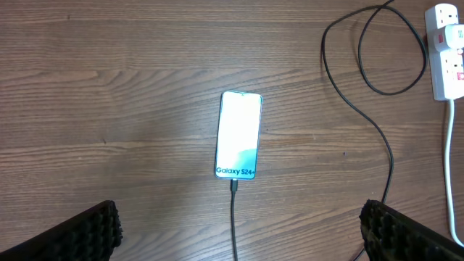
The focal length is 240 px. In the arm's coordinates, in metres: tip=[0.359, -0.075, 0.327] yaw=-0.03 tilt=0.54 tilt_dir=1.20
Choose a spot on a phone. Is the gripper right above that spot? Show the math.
Phone: pixel (241, 104)
Spot straight below the gripper: (194, 158)
Offset right in the picture ≈ 0.083 m
Offset up in the picture ≈ 0.102 m
Picture right, in the arm's axes = (cos(yaw), sin(yaw)) = (cos(-0.03), sin(-0.03)) = (1.000, -0.030)
Picture up, in the arm's axes = (-sin(yaw), cos(yaw)) = (0.030, 1.000)
Move = offset right × picture right + offset up × picture up = 0.083 × (1.000, -0.030) + 0.102 × (0.030, 1.000) = (0.086, 0.100) m
Goal = tip + move = (0.359, -0.075) + (0.086, 0.100) = (0.445, 0.025) m
Length of the move = √(0.086² + 0.100²) = 0.132 m
Lined up (within 0.02 m)? 0.132 ≥ 0.02, so no
